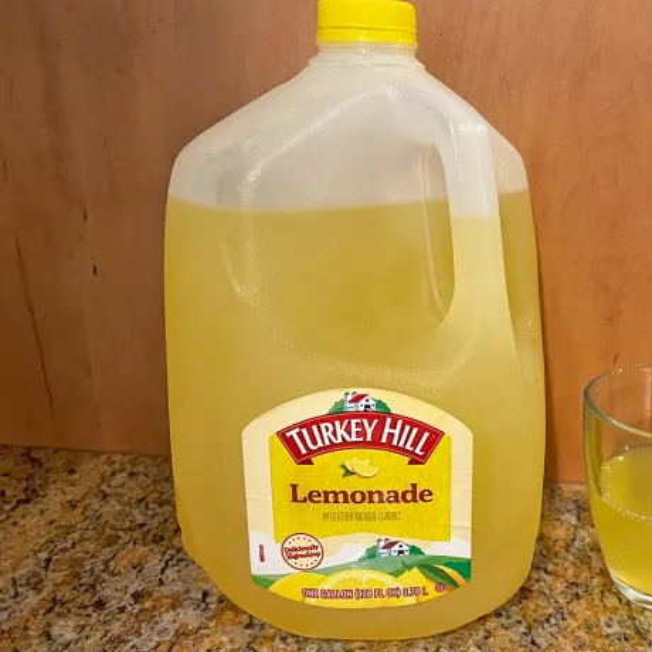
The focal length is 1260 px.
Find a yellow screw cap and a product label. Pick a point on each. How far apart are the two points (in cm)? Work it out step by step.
Yellow screw cap: pixel (364, 20), depth ~ 49.5 cm
Product label: pixel (359, 499), depth ~ 51.4 cm
Difference across the image ~ 19.2 cm
Depth difference = 51.4 - 49.5 = 1.9 cm
Distance = sqrt(difference across the image**2 + depth difference**2) = sqrt(19.2**2 + 1.9**2) = 19.3 cm
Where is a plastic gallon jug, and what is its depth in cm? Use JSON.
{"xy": [353, 343], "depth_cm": 50.2}
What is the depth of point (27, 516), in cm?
60.9
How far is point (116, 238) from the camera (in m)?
0.619
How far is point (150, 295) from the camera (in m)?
0.628
